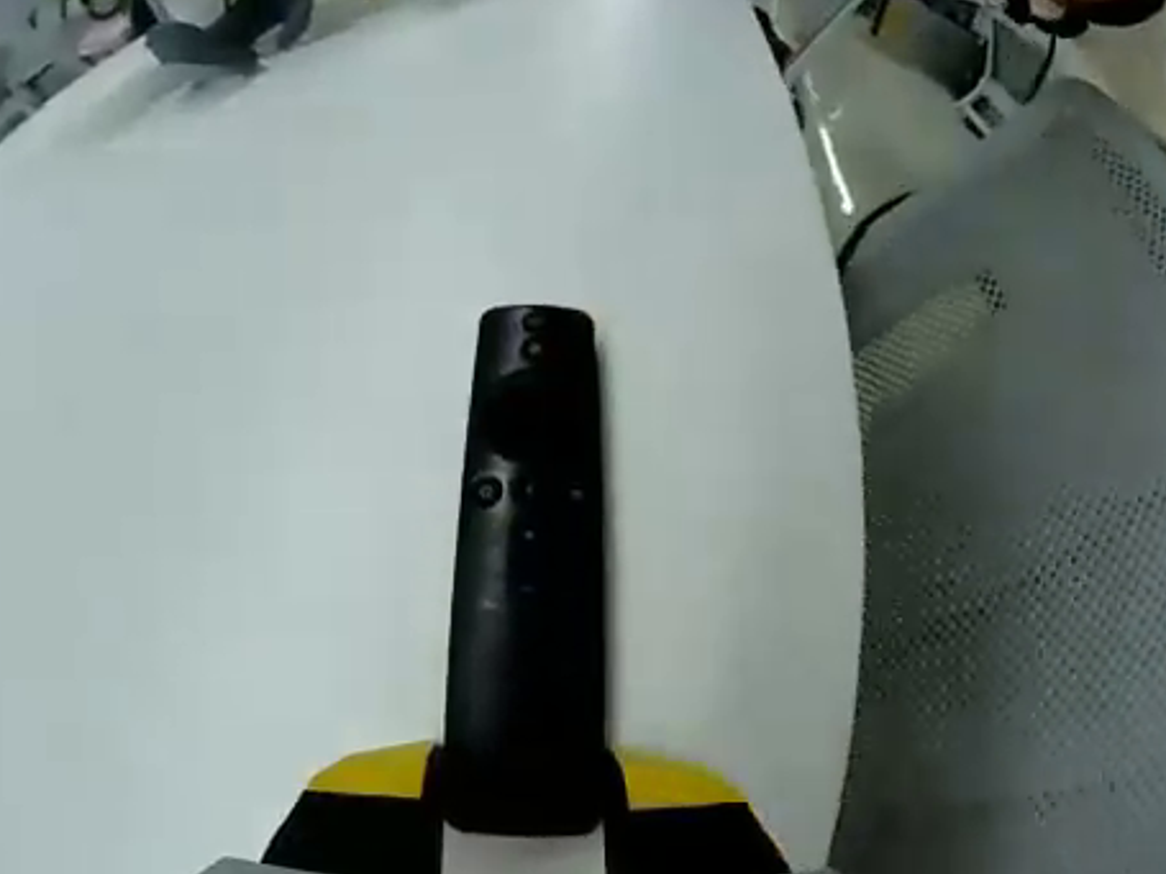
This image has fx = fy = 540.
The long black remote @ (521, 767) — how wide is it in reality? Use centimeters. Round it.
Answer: Approx. 3 centimeters.
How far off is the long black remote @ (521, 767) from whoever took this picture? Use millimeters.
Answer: Approx. 105 millimeters.
